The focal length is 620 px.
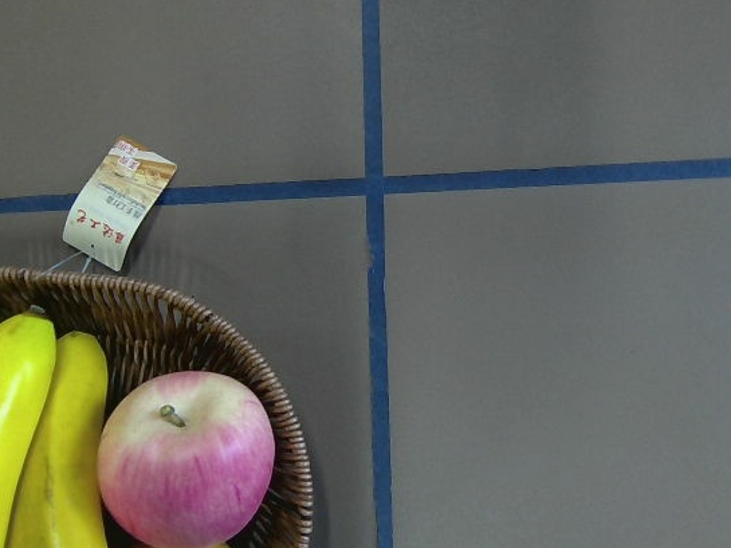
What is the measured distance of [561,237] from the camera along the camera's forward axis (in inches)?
13.42

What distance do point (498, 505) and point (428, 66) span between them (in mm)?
246

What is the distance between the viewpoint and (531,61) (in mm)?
345

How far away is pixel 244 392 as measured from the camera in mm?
304

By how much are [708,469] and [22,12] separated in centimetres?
47.8

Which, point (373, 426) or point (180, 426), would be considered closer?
point (180, 426)

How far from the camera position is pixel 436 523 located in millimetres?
344

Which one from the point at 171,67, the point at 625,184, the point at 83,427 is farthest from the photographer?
the point at 171,67

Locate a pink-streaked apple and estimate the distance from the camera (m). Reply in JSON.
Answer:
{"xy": [187, 458], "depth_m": 0.270}

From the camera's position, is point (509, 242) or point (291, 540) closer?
point (291, 540)

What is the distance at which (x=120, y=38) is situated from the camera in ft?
1.218

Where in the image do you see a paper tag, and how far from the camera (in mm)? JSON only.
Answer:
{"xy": [120, 202], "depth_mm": 359}

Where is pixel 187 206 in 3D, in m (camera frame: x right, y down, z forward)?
(-0.105, -0.040, 0.364)

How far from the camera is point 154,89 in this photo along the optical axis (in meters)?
0.368

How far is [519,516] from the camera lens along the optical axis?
340mm

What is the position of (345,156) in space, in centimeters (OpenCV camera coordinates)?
(-1.2, -6.7, 35.5)

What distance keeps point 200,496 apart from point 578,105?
276mm

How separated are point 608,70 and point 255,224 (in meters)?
0.213

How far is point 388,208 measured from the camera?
13.83 inches
